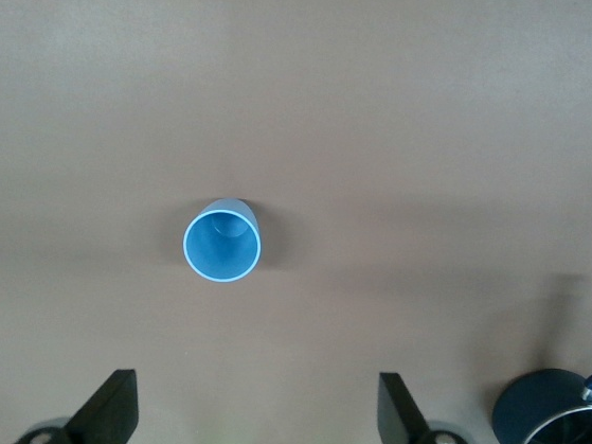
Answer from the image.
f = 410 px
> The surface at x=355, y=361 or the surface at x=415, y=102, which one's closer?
surface at x=415, y=102
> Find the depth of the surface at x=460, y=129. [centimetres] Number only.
49.4
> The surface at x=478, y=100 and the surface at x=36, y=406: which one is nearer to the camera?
surface at x=478, y=100
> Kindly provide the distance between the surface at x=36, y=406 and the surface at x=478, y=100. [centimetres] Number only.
74.4
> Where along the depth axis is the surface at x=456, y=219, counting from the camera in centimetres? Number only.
52.6
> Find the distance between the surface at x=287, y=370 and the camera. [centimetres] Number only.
58.6
